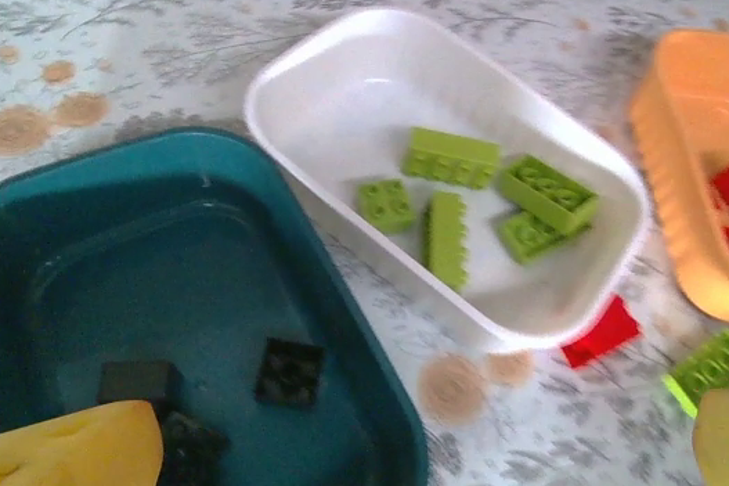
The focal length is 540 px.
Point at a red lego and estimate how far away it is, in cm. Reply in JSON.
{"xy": [602, 334], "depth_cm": 32.9}
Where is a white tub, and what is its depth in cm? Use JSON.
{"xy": [313, 74], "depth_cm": 36.8}
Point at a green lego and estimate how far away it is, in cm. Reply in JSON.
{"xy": [708, 364], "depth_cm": 35.5}
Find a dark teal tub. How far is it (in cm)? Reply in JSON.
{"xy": [382, 406], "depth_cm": 27.1}
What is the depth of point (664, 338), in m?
0.371
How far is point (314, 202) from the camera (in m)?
0.314
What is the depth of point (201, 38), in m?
0.417
